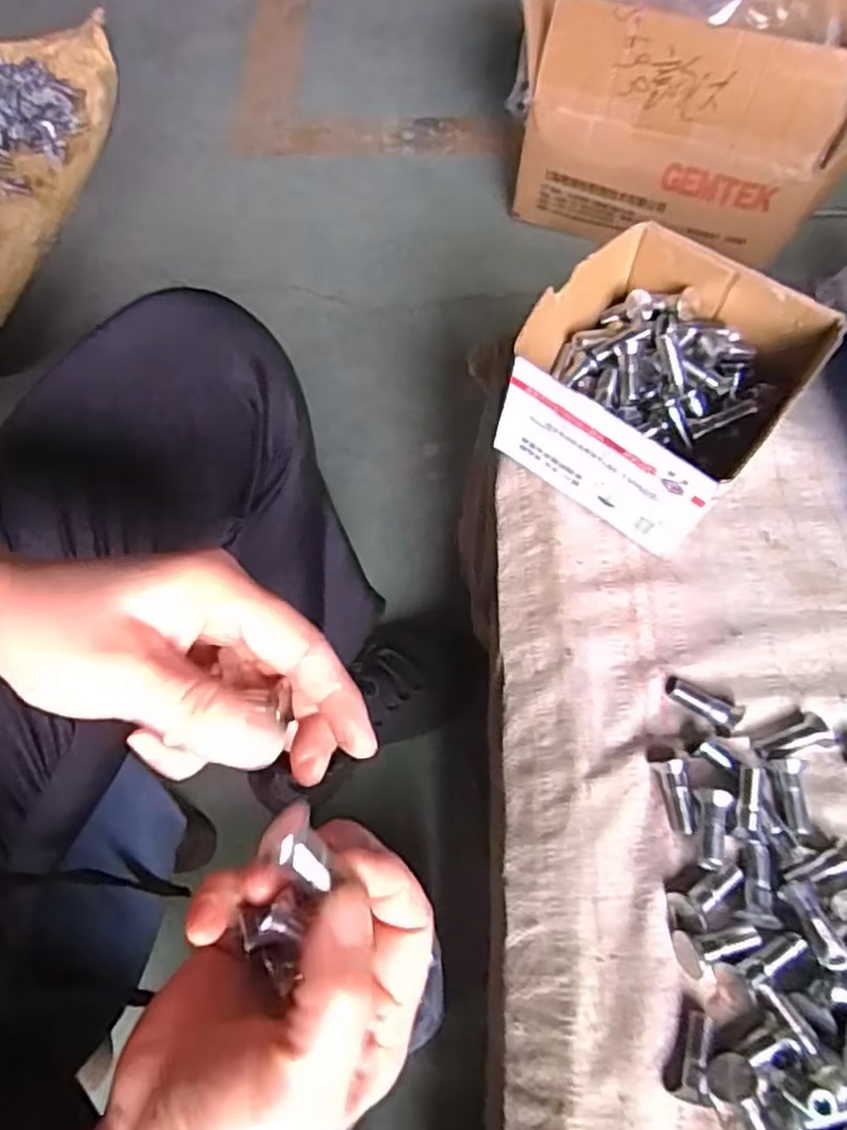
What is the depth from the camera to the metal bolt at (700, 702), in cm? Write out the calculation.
Opposite edges: (666, 680), (737, 725)
Physical size parallel to the image plane ≈ 4.5 cm
Size in the image = √((737 − 666)² + (725 − 680)²) = 84 px
Focal length ≈ 730 px
Distance from the camera = focal length × physical size ÷ size in the image = 730 × 4.5 ÷ 84 = 39.1 cm
